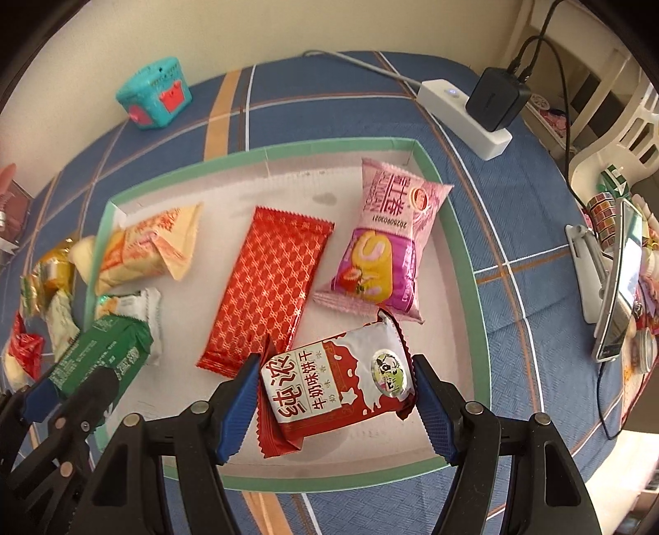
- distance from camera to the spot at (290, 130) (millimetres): 204
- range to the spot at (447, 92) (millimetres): 197
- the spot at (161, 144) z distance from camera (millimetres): 209
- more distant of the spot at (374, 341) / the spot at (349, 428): spot at (349, 428)
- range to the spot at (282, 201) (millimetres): 184
